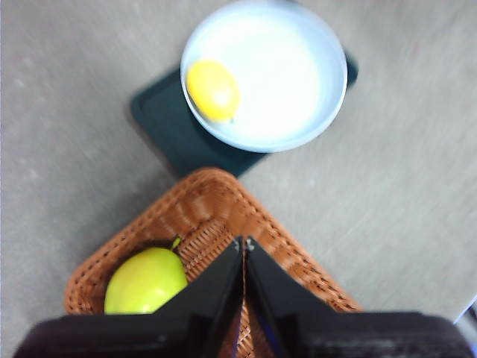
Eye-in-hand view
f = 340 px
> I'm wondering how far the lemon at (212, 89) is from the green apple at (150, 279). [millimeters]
I'd say 216 mm.
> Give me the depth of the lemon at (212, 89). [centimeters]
The camera is 38.7 cm from the lemon at (212, 89).
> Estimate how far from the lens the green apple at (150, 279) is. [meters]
0.297 m, roughly.
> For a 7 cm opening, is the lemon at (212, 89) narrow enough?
Yes.
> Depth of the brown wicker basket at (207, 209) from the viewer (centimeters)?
Its depth is about 37.9 cm.
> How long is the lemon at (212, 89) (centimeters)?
Approximately 7.7 cm.
